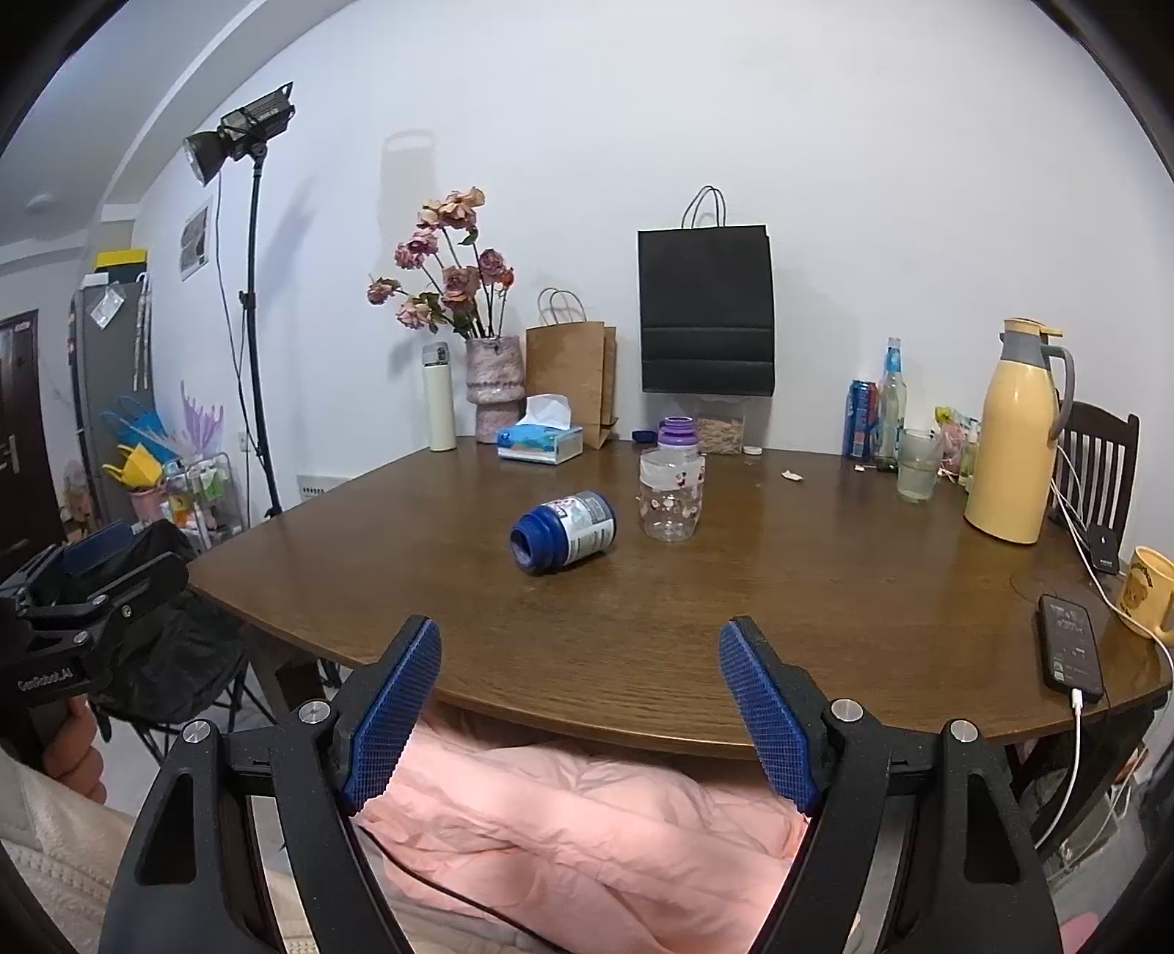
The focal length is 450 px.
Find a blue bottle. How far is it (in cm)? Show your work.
Location: (562, 530)
Endpoints: (510, 550), (615, 516)
Span in pixels = sqrt((615 - 510)^2 + (550 - 516)^2) = 110 px
Actual span: about 10.9 cm
Depth = focal length * actual span / span in pixels = 450 * 10.9 / 110 = 44.6 cm
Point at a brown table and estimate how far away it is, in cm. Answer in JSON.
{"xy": [808, 588], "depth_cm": 38.2}
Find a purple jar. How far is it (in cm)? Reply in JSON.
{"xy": [678, 433], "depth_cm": 65.9}
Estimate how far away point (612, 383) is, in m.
0.93
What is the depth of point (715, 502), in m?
0.61
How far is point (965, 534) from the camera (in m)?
0.45
